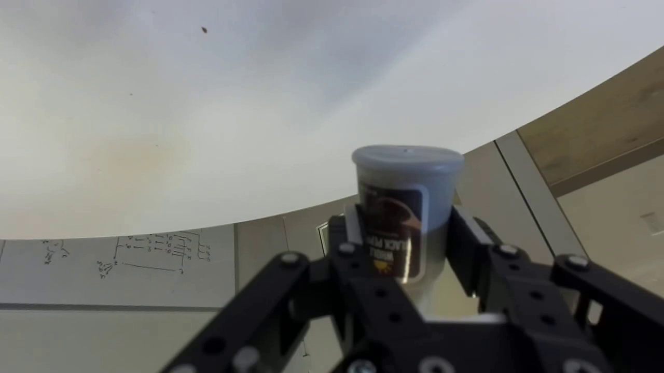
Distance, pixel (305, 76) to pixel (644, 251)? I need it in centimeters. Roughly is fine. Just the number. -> 231
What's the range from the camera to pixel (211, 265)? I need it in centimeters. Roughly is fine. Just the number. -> 134
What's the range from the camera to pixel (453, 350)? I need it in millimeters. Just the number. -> 78
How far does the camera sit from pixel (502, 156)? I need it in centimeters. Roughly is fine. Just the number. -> 134
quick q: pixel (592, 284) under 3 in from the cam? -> No.
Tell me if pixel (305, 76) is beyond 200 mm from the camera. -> Yes.
